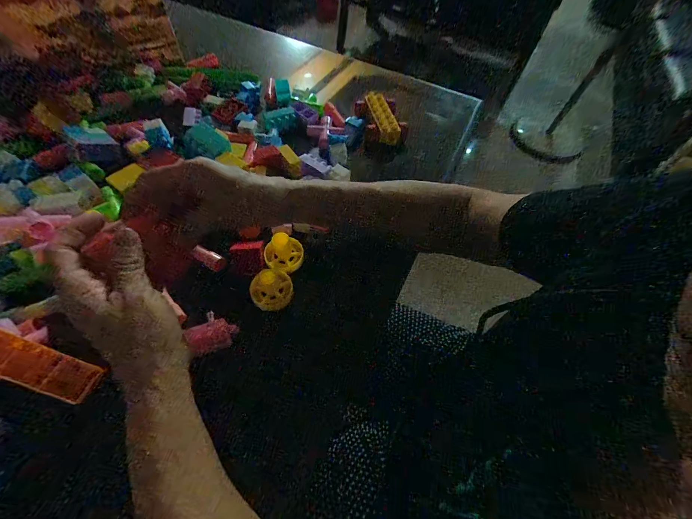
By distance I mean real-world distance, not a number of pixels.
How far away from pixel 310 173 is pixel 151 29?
1.407 feet

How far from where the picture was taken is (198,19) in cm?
51.8

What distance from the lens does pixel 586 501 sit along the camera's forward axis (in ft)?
0.838

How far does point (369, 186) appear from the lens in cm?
30.2

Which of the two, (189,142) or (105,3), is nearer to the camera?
(189,142)

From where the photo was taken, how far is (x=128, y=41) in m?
0.516

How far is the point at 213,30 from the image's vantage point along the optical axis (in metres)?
0.529

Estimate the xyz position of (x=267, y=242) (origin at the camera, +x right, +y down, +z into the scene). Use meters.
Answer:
(-0.086, -0.019, 0.327)

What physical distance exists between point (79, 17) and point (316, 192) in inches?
20.88

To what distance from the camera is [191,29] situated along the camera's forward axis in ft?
1.736

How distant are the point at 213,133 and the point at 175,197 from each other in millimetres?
142

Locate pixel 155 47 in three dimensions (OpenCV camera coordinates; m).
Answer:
(-0.345, -0.384, 0.538)

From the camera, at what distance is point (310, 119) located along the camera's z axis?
46.0 centimetres

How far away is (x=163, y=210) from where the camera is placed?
11.75 inches

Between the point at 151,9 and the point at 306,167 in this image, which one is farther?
the point at 151,9

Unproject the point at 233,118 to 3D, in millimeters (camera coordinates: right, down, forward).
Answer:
(-172, -217, 458)

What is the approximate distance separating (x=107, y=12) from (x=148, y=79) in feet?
0.345

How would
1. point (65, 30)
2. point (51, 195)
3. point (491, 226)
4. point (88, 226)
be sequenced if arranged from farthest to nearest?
point (65, 30) > point (51, 195) > point (491, 226) > point (88, 226)

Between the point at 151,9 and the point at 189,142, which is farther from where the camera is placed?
the point at 151,9

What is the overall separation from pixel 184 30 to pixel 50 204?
0.396m

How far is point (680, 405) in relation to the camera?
0.248 meters

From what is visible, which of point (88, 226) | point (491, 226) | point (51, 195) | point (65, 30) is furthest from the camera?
point (65, 30)
